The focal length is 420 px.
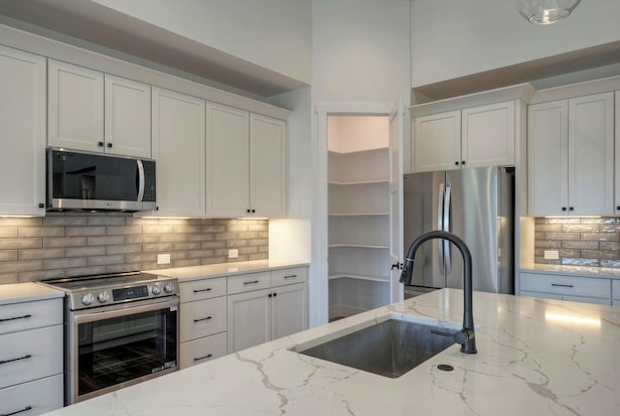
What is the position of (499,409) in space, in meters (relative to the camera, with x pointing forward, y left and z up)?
(0.87, -0.39, -0.41)

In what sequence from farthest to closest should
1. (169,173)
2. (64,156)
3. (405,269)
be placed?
(169,173) → (64,156) → (405,269)

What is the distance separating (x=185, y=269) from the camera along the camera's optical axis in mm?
3360

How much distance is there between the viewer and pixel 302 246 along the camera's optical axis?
4.03 m

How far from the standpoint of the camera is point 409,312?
1.72 metres

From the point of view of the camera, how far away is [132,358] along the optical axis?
2556mm

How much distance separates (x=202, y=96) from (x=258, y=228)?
4.68ft

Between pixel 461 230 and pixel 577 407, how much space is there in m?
2.68

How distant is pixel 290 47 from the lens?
3813 mm

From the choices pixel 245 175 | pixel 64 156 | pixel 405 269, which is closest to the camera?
pixel 405 269

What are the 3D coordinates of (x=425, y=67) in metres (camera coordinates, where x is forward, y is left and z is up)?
(4.09, -1.11, 1.35)

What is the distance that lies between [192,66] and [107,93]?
3.15 feet

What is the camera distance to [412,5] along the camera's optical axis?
4130mm

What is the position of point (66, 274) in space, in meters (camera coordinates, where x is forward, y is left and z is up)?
(2.79, 1.62, -0.44)

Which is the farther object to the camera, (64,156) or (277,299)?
(277,299)

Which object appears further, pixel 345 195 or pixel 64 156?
pixel 345 195

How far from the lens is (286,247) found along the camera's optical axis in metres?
4.17

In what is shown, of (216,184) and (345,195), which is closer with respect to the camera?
(216,184)

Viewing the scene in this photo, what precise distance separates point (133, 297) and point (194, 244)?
3.65 feet

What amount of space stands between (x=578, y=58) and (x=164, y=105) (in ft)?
10.9

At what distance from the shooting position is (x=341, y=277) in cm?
530

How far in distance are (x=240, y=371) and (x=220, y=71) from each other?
309cm

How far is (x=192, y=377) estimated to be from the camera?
3.39 feet
